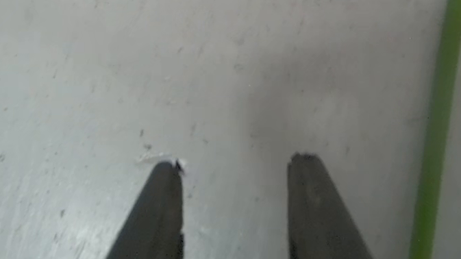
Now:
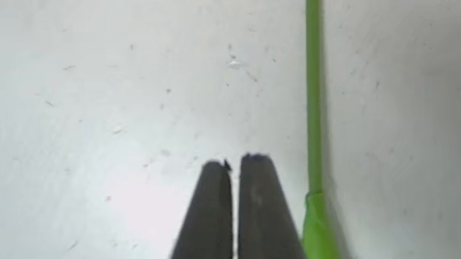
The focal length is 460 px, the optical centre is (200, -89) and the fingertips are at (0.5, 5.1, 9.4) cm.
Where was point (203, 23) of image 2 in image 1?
[100, 105]
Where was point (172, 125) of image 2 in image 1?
out of view
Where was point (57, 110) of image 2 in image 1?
out of view
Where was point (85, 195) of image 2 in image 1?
out of view
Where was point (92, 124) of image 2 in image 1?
out of view
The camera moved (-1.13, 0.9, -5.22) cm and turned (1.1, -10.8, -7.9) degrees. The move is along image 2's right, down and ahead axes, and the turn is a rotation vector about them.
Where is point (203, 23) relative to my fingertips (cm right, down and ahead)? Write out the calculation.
Same point in image 1: (100, 105)
Lens distortion: small
With the camera's turn undone = (100, 105) rotated by (-1.1, 10.8, 7.9) degrees = (162, 100)
Shift in y = 100 - 23 = 77 px
Pixels from centre = 100 - (-89) = 189 px
Depth = (focal length · move down - pixels from centre · move ahead) / shift = (460 · 0.9 - 189 · (-5.22)) / 77 = (414 - (-986.58)) / 77 = 1400.58 / 77 = 18.2 cm
Right of the camera ≈ 0.1 cm
Down from the camera ≈ 4.1 cm
From the fingertips = (right, down, depth) - fingertips = (0.1, 4.1, 18.2) - (0.5, 5.1, 9.4) = (-0.4, -1.0, 8.8) cm
Is that point where the fingertips would close? no
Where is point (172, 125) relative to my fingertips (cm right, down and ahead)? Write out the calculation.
Same point in image 1: out of view, so can't triangulate
Estimated depth ≈ 17.7 cm
Right of the camera ≈ -1.1 cm
Down from the camera ≈ 7.7 cm
From the fingertips = (right, down, depth) - fingertips = (-1.1, 7.7, 17.7) - (0.5, 5.1, 9.4) = (-1.6, 2.6, 8.3) cm
Is that point where the fingertips would close? no
